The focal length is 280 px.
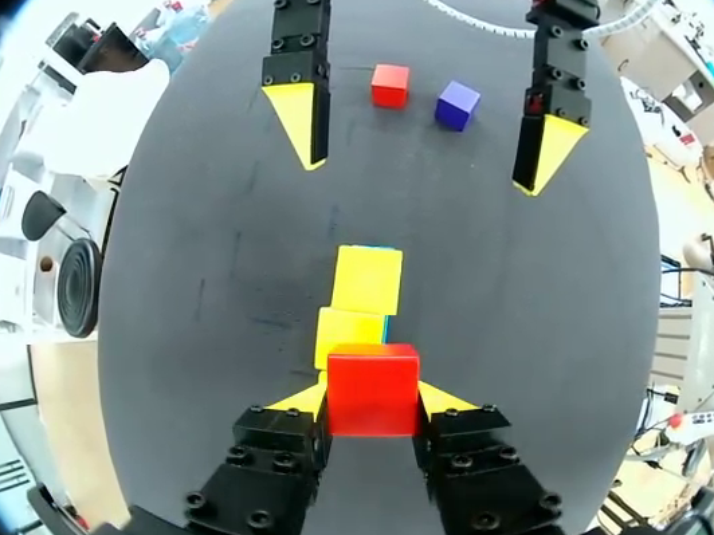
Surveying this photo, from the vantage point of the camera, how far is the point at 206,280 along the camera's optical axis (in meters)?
0.236

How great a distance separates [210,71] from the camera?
0.276 m

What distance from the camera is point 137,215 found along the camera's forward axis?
25.6cm

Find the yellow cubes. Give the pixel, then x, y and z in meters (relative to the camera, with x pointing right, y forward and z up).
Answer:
(368,279), at (0.005, 0.134, -0.006)

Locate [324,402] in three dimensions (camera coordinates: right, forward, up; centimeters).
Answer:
(-1.2, 9.4, -4.9)

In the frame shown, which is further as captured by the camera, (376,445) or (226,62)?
(226,62)

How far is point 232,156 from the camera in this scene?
250 millimetres

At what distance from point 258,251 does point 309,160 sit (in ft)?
0.471

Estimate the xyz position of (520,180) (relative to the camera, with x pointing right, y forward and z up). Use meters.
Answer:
(0.069, 0.103, 0.038)

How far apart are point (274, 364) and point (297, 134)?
0.184 meters

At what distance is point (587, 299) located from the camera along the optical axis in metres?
0.199

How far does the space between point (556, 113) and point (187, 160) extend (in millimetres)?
325

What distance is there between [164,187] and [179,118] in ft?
0.323

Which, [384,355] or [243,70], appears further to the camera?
[243,70]

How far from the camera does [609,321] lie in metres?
0.192

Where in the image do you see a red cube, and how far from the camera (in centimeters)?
(372, 386), 9.2 centimeters

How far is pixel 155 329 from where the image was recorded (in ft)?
0.776

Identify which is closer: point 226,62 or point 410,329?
point 410,329

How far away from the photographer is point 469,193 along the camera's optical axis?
0.223 metres
